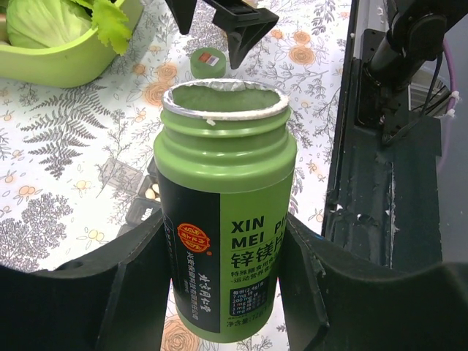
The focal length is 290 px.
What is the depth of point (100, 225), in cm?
29.8
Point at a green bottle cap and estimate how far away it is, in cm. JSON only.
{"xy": [207, 60], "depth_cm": 38.9}
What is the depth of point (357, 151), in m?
0.36
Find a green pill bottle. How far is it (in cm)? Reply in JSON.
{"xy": [227, 149], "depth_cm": 7.9}
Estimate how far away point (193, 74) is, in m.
0.40
